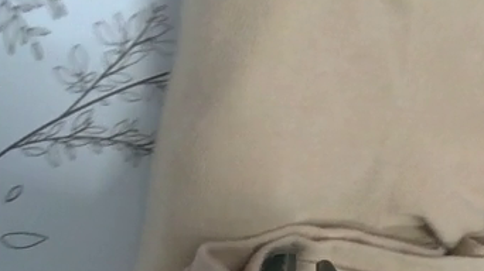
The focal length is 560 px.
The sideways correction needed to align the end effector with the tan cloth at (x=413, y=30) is 3 cm to the right.
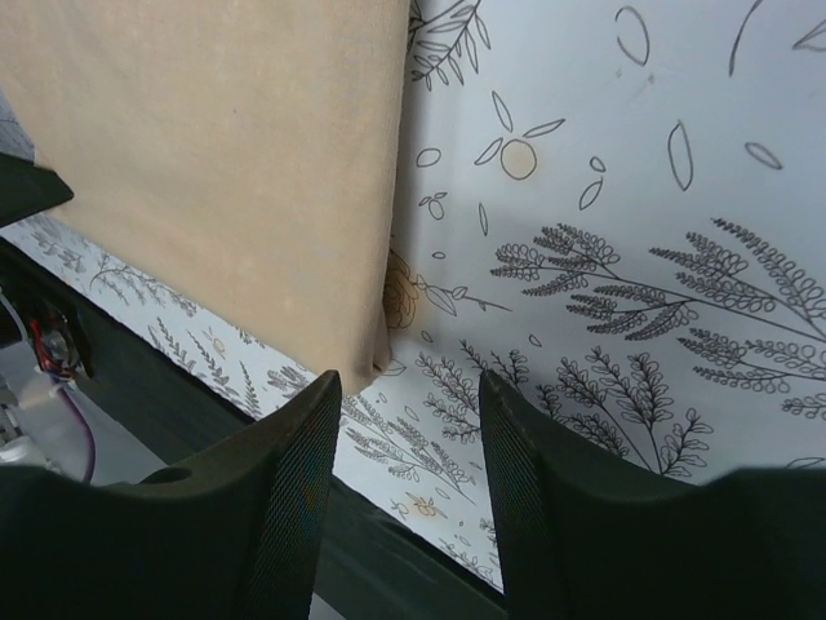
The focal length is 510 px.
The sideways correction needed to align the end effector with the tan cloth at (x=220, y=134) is 6 cm to the left.
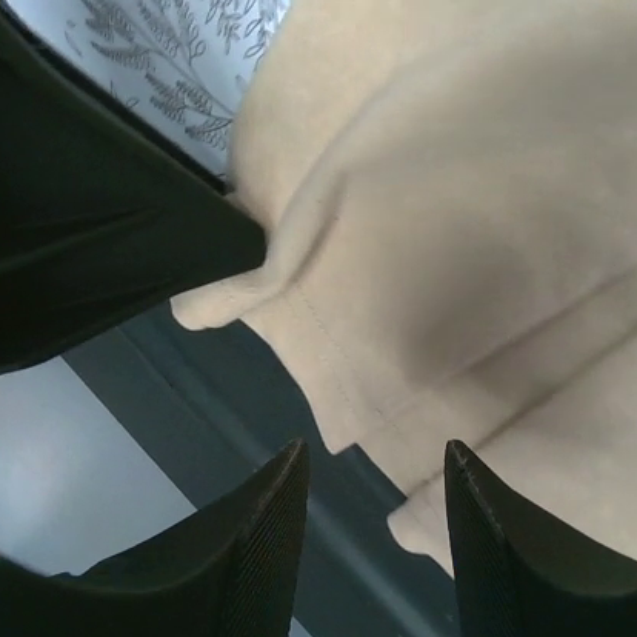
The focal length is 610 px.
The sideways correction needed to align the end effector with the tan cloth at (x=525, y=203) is 3 cm to the right.
